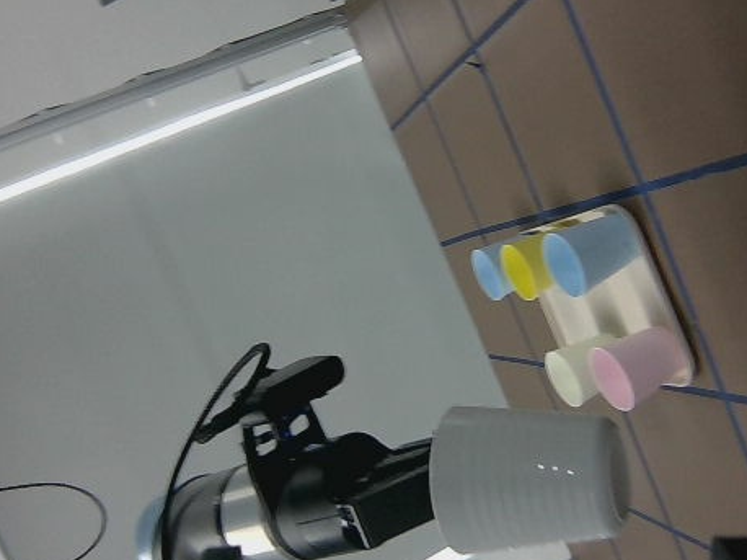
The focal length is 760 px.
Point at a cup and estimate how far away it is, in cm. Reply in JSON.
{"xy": [649, 358], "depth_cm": 81.5}
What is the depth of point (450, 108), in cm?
113.9
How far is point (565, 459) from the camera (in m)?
0.337
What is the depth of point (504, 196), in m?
1.096
